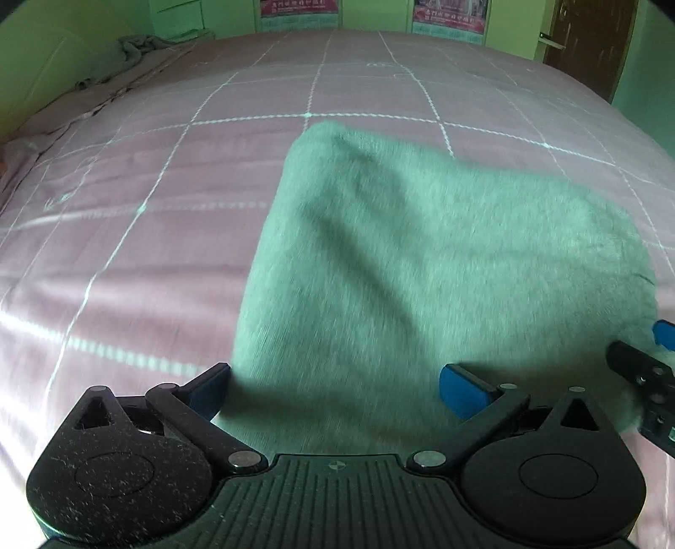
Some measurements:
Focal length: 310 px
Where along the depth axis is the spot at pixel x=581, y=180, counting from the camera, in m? 0.298 m.
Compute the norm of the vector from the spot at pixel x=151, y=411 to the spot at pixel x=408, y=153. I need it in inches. 9.5 in.
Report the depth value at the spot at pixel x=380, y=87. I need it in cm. 42.2 cm.
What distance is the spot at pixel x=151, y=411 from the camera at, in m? 0.080 m.
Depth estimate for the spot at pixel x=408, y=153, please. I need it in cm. 23.4 cm.
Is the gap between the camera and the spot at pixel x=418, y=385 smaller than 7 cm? No.
